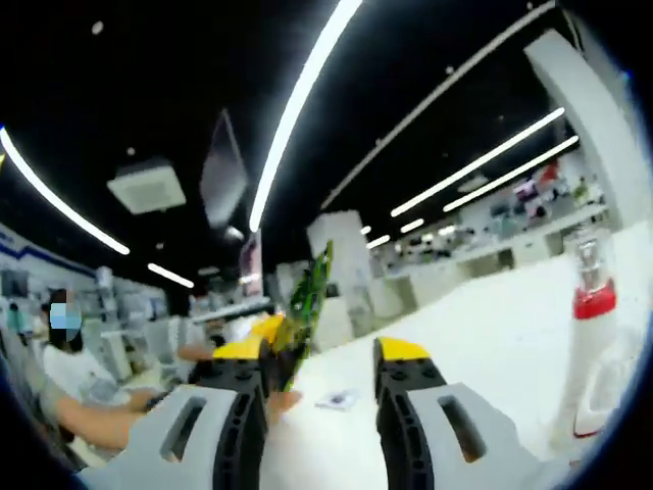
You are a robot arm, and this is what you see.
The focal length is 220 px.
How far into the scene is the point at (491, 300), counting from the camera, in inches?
about 18.1 in
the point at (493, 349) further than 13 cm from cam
yes
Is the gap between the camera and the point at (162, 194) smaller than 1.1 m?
no
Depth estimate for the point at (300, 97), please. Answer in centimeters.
about 164.2 cm
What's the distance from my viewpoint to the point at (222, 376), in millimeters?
about 66 mm
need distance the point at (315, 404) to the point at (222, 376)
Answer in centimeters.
about 29.2 cm
